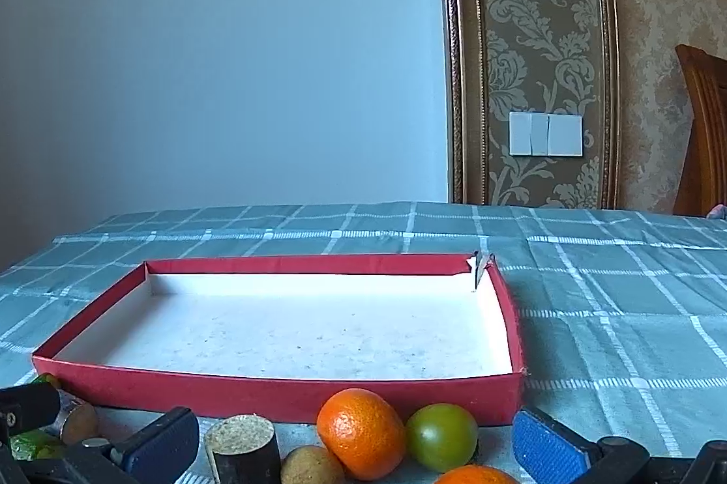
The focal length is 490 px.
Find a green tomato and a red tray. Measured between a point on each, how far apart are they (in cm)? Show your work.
Green tomato: pixel (441, 436), depth ≈ 21.8 cm
Red tray: pixel (290, 395), depth ≈ 25.6 cm
Offset in the image plane ≈ 7.6 cm
Depth offset = 25.6 − 21.8 = 3.8 cm
Straight-line distance = √(offset in the image plane² + depth offset²) = √(7.6² + 3.8²) = 8.5 cm
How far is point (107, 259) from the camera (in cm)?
57.7
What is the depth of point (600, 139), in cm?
92.8
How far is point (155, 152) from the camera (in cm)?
92.3
